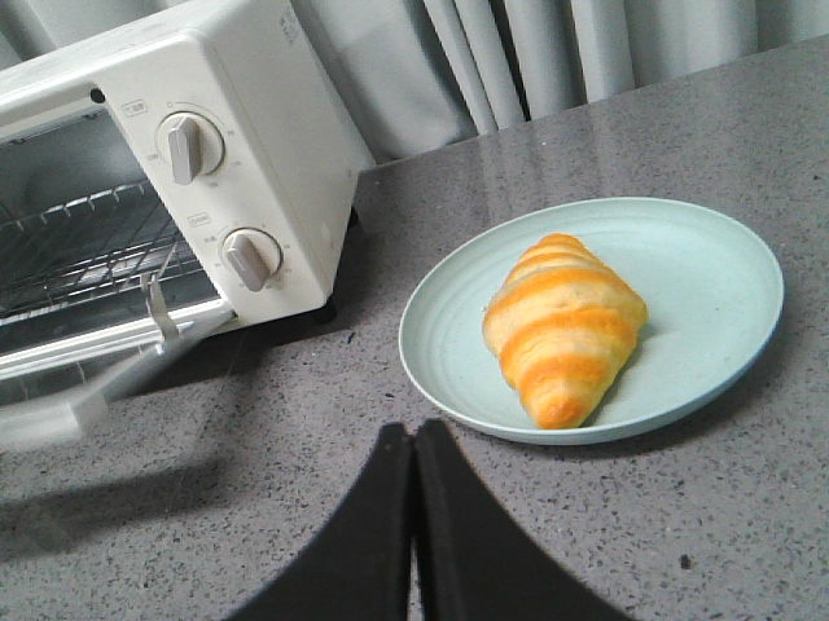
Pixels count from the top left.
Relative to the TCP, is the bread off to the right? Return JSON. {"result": true}
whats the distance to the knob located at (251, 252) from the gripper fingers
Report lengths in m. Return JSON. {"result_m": 0.302}
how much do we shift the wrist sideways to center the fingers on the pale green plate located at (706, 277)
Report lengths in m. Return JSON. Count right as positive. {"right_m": 0.163}
